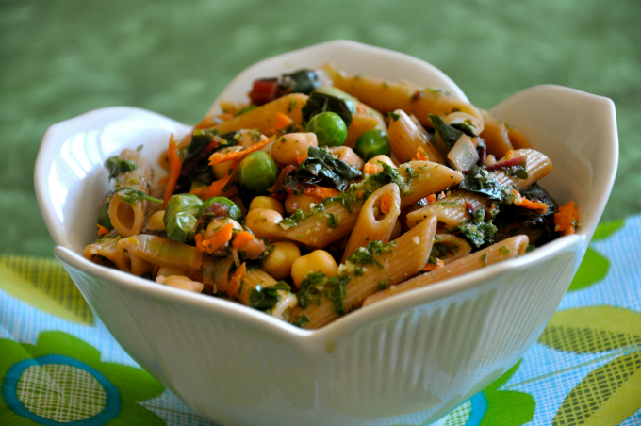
Q: how about the penne pasta @ (459, 266), is it farther than 50 centimeters from the camera
Return a boolean.
A: false
Q: How far does the camera sit from the shredded carrot @ (172, 169)?
A: 25.3 centimeters
Q: Distance of the chickpea @ (292, 147) from the lens?
A: 23.4 centimeters
Q: Let me know the depth of the whole wheat penne tube @ (347, 220).
A: 21.8 centimeters
Q: Camera-wise, the spot at (237, 287) or the spot at (634, 280), which is closer?
A: the spot at (237, 287)
Q: Can you measure the penne pasta @ (459, 266) to the chickpea @ (292, 147)?
A: 5.9 centimeters
Q: What is the direct line distance between the shredded carrot @ (172, 169) and the whole wheat penne tube @ (347, 220)?
A: 6.1 centimeters
